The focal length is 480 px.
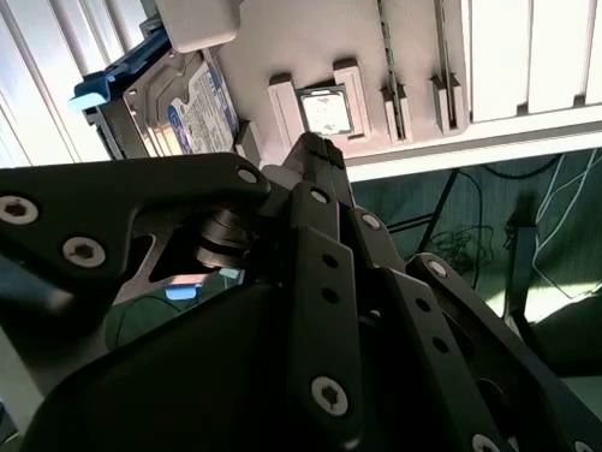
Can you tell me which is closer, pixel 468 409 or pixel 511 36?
pixel 468 409

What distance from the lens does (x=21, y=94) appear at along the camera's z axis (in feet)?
1.192

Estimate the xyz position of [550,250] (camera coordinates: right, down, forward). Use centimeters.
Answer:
(76.6, 7.5, 147.7)

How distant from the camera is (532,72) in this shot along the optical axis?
33.8 centimetres

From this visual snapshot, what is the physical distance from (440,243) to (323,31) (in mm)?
1241

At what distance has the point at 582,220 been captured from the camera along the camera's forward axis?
4.632ft

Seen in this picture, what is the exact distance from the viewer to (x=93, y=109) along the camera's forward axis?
0.662 ft

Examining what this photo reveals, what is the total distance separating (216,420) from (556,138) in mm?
377

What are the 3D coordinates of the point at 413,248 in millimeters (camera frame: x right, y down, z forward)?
(347, 67, 1482)

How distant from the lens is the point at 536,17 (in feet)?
1.038

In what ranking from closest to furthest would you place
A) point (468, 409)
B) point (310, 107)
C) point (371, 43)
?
point (468, 409), point (371, 43), point (310, 107)

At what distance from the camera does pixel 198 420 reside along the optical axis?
0.214ft

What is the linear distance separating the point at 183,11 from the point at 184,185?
0.397 ft

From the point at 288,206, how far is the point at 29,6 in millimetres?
322

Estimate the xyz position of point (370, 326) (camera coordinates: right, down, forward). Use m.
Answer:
(0.013, 0.019, 0.094)

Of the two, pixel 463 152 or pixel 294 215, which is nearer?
pixel 294 215

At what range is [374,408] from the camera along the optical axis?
0.080 metres

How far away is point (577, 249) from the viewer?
1.471 meters

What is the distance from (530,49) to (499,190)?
111.0 cm

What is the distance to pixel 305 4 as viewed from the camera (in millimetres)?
310

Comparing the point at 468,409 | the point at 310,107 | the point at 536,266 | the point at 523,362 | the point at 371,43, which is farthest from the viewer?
the point at 536,266

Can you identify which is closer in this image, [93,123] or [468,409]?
[468,409]

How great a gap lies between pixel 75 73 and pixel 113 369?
1.151ft
